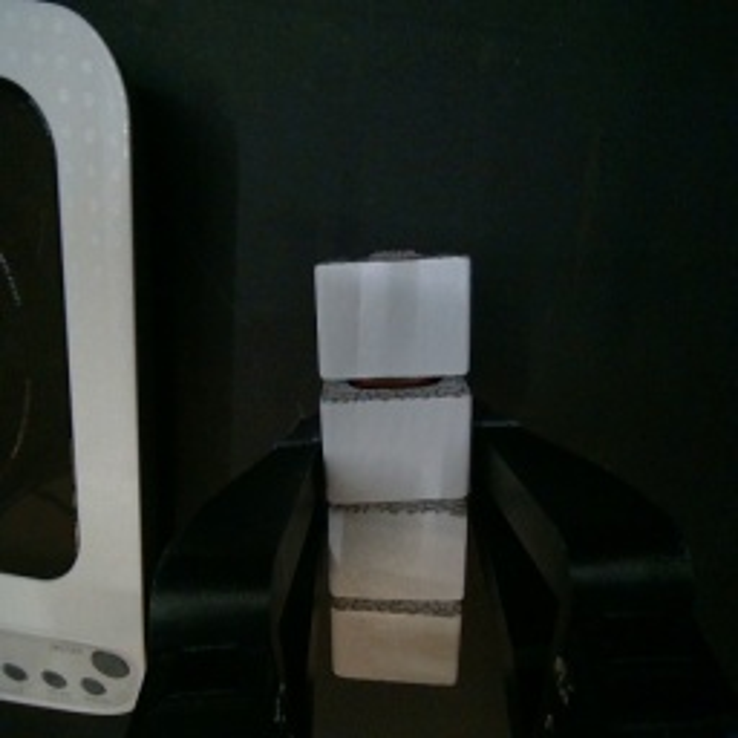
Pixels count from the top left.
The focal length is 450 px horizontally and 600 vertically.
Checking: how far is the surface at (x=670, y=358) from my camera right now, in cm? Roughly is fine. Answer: 14
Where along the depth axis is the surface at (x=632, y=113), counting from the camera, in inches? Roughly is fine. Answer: 5
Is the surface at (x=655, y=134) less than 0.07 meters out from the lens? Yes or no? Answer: no
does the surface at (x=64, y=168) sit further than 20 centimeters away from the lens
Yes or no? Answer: no
